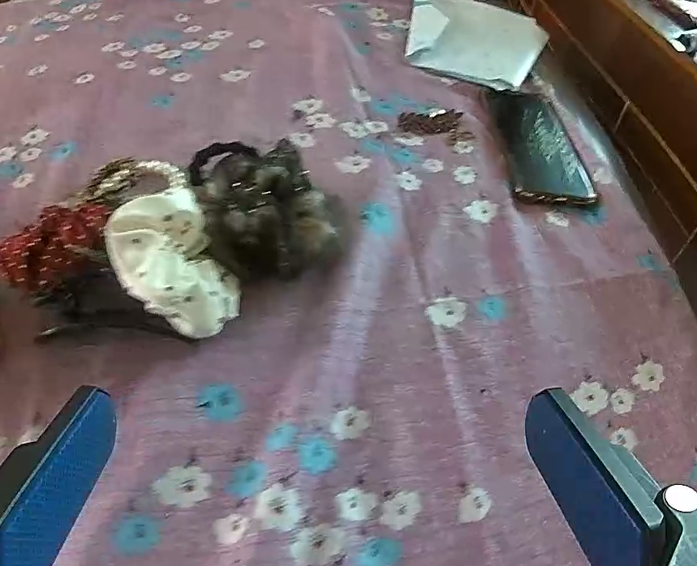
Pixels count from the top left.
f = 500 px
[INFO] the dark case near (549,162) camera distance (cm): 40.0
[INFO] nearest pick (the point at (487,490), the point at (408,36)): point at (487,490)
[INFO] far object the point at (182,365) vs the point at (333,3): point at (333,3)
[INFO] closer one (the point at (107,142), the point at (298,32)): point at (107,142)
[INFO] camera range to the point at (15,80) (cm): 43.6
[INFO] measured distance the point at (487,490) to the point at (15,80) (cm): 59.2
